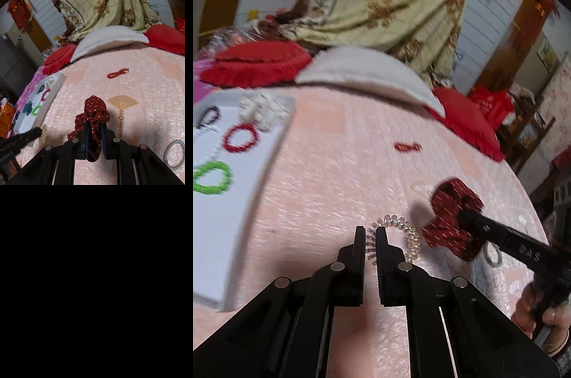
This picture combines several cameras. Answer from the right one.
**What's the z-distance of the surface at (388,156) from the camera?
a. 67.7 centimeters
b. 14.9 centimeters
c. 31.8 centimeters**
c

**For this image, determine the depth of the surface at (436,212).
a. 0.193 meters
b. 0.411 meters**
a

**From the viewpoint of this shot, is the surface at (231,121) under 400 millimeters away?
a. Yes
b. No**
a

